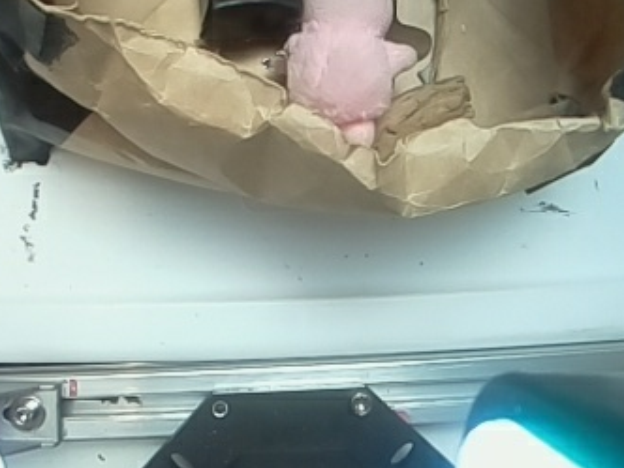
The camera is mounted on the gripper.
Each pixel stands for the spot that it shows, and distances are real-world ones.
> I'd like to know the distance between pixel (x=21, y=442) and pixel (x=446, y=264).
It comes to 213 mm.
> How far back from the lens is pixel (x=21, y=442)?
Approximately 269 mm.
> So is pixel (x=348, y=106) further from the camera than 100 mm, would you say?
yep
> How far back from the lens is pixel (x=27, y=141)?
266 mm.
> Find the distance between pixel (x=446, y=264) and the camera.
Estimated at 299 mm.
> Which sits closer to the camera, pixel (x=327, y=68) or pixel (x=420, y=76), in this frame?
Pixel (x=327, y=68) is closer to the camera.
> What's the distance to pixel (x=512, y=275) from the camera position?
Its depth is about 303 mm.
